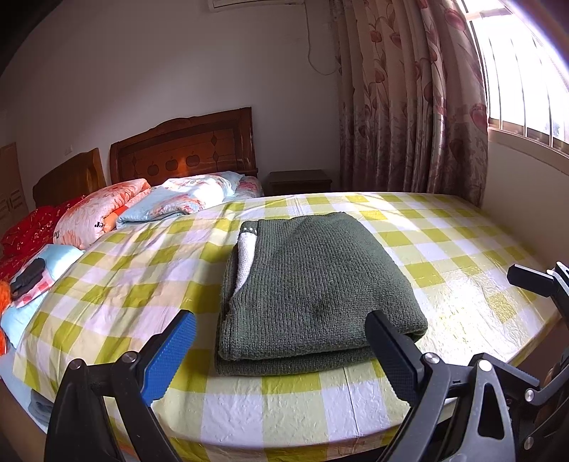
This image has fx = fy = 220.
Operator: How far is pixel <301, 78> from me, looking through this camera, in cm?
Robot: It's 143.4 cm away.
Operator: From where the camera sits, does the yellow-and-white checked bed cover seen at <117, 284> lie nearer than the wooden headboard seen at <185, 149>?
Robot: yes
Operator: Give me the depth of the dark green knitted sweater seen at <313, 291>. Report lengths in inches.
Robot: 8.0 in or so.
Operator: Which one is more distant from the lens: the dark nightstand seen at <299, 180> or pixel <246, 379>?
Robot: The dark nightstand seen at <299, 180>.
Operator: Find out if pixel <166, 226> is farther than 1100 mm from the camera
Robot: no
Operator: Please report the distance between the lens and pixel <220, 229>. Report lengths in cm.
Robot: Looks like 45.8 cm.
